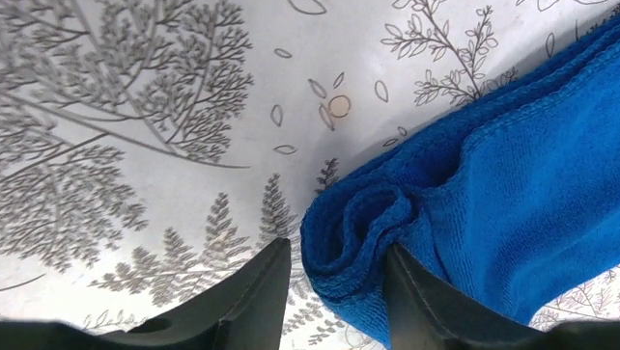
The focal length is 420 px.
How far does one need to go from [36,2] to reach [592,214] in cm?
20.3

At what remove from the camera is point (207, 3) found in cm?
10.3

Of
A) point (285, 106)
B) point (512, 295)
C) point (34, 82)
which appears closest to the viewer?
point (34, 82)

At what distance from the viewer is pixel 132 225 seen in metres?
0.132

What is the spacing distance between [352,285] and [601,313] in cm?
26.1

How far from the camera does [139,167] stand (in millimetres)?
122

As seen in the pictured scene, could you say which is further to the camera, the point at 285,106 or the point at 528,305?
the point at 528,305

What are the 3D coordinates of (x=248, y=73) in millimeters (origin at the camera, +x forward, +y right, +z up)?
(115, -16, 27)

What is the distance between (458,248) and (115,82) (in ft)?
0.412

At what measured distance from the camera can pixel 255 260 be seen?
120 mm

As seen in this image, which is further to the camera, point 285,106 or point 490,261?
point 490,261

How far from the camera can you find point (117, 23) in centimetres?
10.0

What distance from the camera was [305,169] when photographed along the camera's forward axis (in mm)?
138

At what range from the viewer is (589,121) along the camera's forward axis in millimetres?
146

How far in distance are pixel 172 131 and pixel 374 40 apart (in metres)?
0.062

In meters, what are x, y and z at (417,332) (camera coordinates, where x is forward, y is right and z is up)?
(0.078, 0.021, -0.031)

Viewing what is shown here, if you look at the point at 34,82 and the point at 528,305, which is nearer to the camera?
the point at 34,82

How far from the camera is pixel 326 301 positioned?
144mm

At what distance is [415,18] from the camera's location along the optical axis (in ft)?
0.389

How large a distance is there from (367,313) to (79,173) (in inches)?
4.02

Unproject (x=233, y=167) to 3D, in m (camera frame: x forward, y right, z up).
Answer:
(0.130, -0.023, 0.002)

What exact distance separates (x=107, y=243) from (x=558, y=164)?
0.532 feet

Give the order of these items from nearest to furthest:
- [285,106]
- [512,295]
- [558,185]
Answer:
1. [285,106]
2. [558,185]
3. [512,295]
